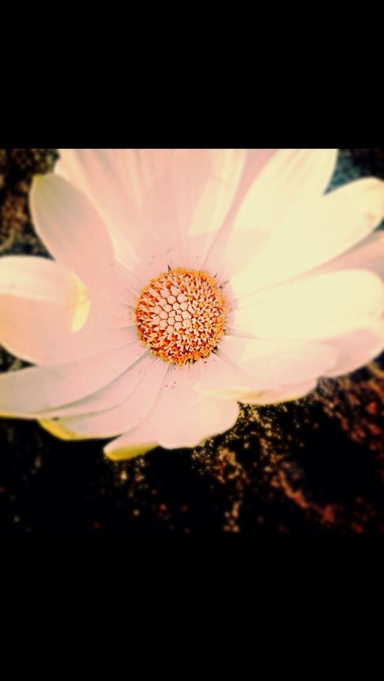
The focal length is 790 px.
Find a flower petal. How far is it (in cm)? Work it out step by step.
Position in the image: (262, 366)
Endpoints: (194, 387), (336, 354)
Size in the image = √((336 − 194)² + (387 − 354)²) = 146 px
True size ≈ 2.0 cm
Distance from the camera = focal length × true size ÷ size in the image = 790 × 2.0 ÷ 146 = 10.8 cm
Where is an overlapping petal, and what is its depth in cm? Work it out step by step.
Position in the image: (74, 233)
Endpoints: (36, 177), (123, 301)
Size in the image = √((123 − 36)² + (301 − 177)²) = 151 px
True size ≈ 2.1 cm
Distance from the camera = focal length × true size ÷ size in the image = 790 × 2.1 ÷ 151 = 11.0 cm
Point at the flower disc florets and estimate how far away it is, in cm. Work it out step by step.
Position in the image: (181, 315)
Endpoints: (165, 359), (197, 271)
Size in the image = √((197 − 165)² + (359 − 271)²) = 94 px
True size ≈ 1.4 cm
Distance from the camera = focal length × true size ÷ size in the image = 790 × 1.4 ÷ 94 = 11.8 cm
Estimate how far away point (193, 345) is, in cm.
11.8
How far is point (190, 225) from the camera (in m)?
0.116
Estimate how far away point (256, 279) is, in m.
0.116
